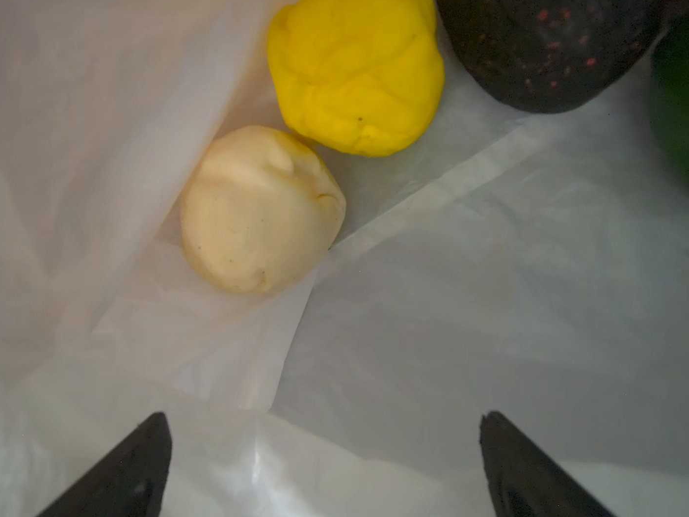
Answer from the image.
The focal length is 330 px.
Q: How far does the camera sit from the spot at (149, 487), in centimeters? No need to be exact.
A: 9 centimeters.
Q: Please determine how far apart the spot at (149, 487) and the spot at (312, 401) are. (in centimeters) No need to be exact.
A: 10 centimeters.
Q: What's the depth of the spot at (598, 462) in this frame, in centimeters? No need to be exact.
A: 15 centimeters.
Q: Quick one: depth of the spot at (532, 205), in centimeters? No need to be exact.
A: 15 centimeters.
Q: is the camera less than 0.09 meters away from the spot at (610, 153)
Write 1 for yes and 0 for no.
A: 0
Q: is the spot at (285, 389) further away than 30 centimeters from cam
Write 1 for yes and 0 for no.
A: 0
